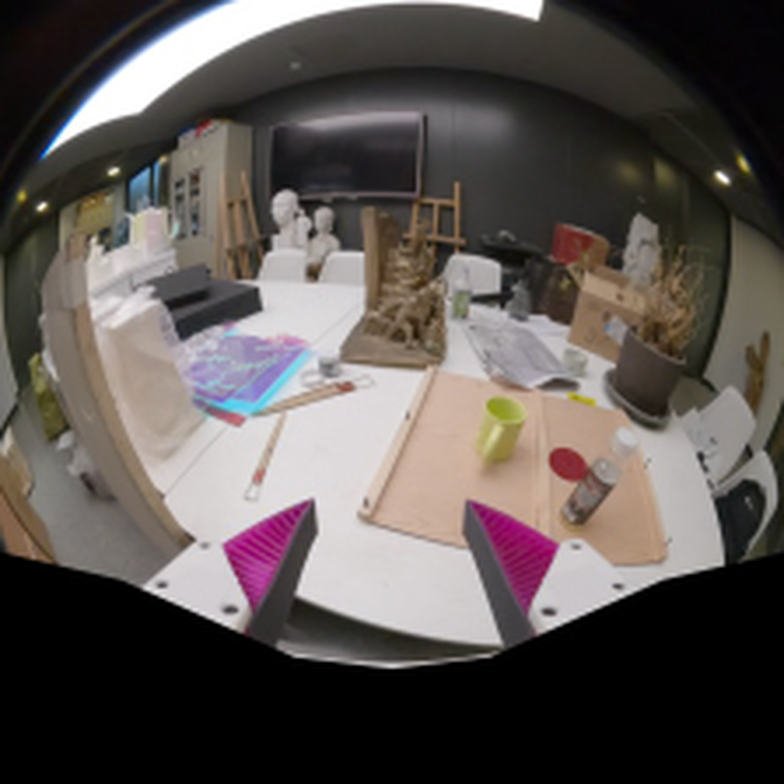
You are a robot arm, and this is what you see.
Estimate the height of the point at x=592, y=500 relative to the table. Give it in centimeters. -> 8.2 cm.
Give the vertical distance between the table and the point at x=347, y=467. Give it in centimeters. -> 0.0 cm.
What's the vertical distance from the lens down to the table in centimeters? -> 40.5 cm.
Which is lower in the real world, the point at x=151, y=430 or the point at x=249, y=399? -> The point at x=249, y=399.
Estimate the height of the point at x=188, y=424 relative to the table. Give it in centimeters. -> 2.5 cm.
